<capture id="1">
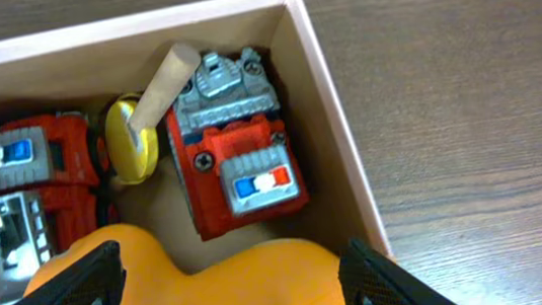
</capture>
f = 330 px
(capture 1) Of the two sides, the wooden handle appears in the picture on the left.
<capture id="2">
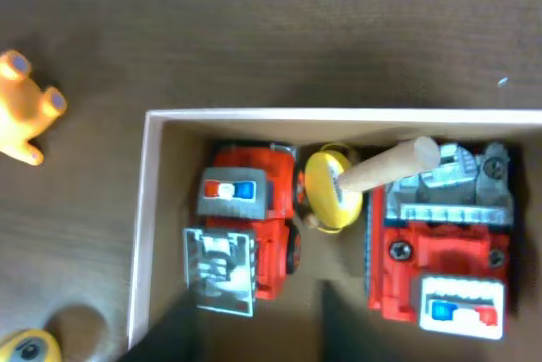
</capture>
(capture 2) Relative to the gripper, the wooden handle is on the right.
